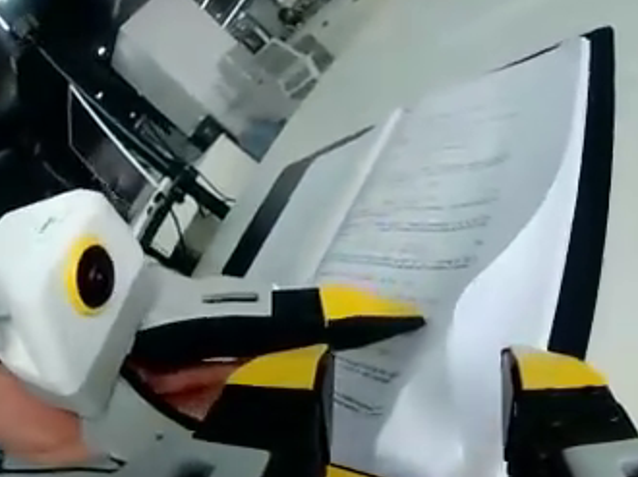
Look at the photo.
How far does the spot at pixel column 391, row 18 sit from the spot at pixel column 412, row 85? (Unit: centimeters) -> Approximately 45.3 centimetres.
From where this photo was taken, how far away is the spot at pixel column 445, row 201? (Unit: centimeters) -> The spot at pixel column 445, row 201 sits about 22.4 centimetres away.
I want to know how far the spot at pixel column 490, row 452 is from the camera. (Unit: centimeters) -> Roughly 11.7 centimetres.
delta depth the spot at pixel column 412, row 85 vs the spot at pixel column 78, row 226? (Unit: centimeters) -> My estimate is 28.0 centimetres.
Tell me the distance from the camera to the spot at pixel column 76, row 134. (Unit: centimeters) -> The spot at pixel column 76, row 134 sits about 74.2 centimetres away.
What's the distance to the spot at pixel column 524, row 159 from the camera position? (Unit: centimeters) -> The camera is 19.0 centimetres from the spot at pixel column 524, row 159.
